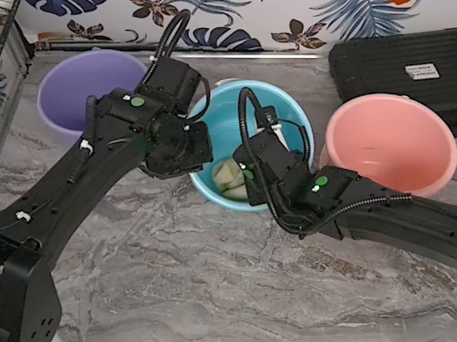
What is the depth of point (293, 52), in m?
1.282
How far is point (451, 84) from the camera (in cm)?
109.3
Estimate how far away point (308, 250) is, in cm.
93.7
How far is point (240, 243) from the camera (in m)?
0.941
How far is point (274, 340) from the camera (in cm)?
83.9
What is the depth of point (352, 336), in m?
0.843
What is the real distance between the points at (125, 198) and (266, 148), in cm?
44.5
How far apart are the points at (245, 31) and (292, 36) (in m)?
0.114
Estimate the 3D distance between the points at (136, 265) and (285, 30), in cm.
63.5
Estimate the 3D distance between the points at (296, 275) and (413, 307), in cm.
20.2
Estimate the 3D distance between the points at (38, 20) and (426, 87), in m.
0.911
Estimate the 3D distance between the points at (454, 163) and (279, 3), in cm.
52.3
